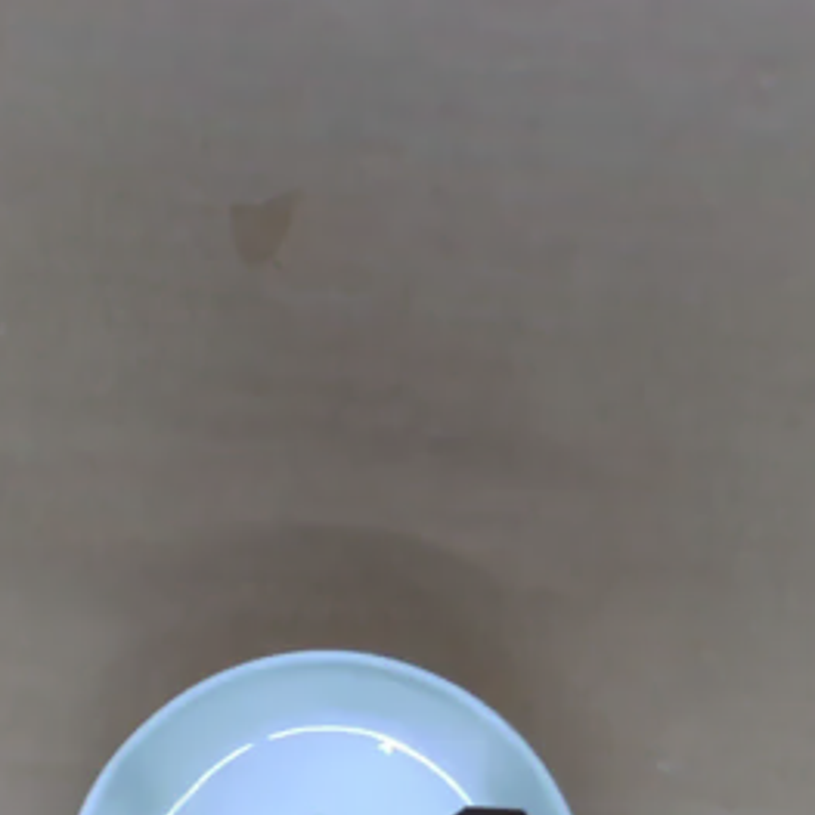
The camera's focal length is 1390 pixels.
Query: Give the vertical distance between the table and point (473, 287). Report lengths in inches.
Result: 0.0
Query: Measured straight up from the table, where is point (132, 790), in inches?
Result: 0.7
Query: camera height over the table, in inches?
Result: 11.1
